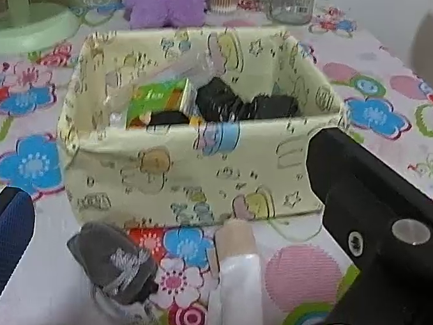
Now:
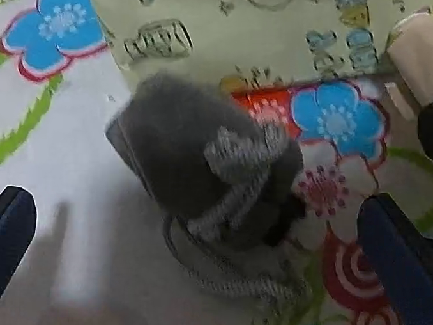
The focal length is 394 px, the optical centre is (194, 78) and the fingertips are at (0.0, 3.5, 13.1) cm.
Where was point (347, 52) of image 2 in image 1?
[194, 213]
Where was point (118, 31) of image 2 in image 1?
[74, 195]
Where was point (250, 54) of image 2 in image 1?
[140, 212]
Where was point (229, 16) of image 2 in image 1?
[129, 195]
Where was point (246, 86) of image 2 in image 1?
[139, 226]
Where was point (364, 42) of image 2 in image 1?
[204, 209]
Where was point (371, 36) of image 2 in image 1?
[208, 206]
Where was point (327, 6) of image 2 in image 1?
[181, 193]
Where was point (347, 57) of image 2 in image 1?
[195, 216]
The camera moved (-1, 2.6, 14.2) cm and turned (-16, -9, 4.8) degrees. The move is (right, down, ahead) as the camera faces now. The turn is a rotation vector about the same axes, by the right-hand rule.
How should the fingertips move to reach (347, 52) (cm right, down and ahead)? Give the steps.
Match in image 1: (194, 213)
Lens distortion: too large to triangulate
Estimated depth ~ 14.4 cm
Right of the camera ~ 5.9 cm
Down from the camera ~ -1.0 cm
Offset = (right, down, depth) - fingertips = (5.9, -1.0, 14.4) - (0.0, 3.5, 13.1) = (5.9, -4.5, 1.3) cm
If I closed now, would that point be between the fingertips? no
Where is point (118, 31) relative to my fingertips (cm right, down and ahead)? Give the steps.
Match in image 1: (74, 195)
Lens distortion: too large to triangulate
Estimated depth ~ 13.3 cm
Right of the camera = (x - centre x) * depth / focal length = (118 - 194) * 13.3 / 394 = -2.6 cm
Down from the camera = (y - centre y) * depth / focal length = (31 - 78) * 13.3 / 394 = -1.6 cm
Offset = (right, down, depth) - fingertips = (-2.6, -1.6, 13.3) - (0.0, 3.5, 13.1) = (-2.6, -5.1, 0.2) cm
If I closed now, would that point be between the fingertips? no
